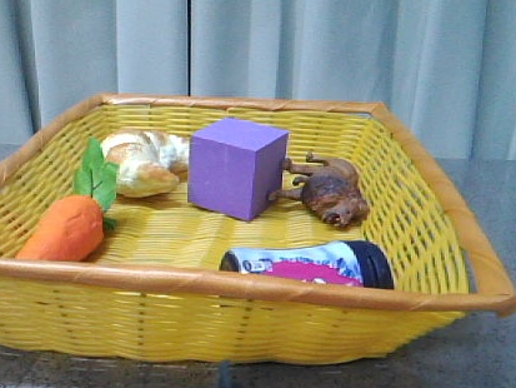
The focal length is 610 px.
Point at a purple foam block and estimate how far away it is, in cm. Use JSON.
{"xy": [236, 155], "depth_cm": 46.5}
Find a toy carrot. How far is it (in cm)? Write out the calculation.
Location: (70, 230)
Edge pixels: (58, 200), (102, 228)
Apparent span = √((102 − 58)² + (228 − 200)²) = 52 px
Real span ≈ 3.4 cm
Depth = focal length × real span / apparent span = 610 × 3.4 / 52 = 39.9 cm
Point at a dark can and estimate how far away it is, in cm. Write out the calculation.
Location: (339, 262)
Edge pixels: (227, 251), (389, 266)
Apparent span = √((389 − 227)² + (266 − 251)²) = 163 px
Real span ≈ 7.9 cm
Depth = focal length × real span / apparent span = 610 × 7.9 / 163 = 29.6 cm
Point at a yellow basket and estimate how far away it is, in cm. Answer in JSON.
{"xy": [150, 298], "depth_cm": 25.7}
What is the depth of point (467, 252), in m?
0.291
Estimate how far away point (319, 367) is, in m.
0.309
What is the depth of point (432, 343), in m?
0.331
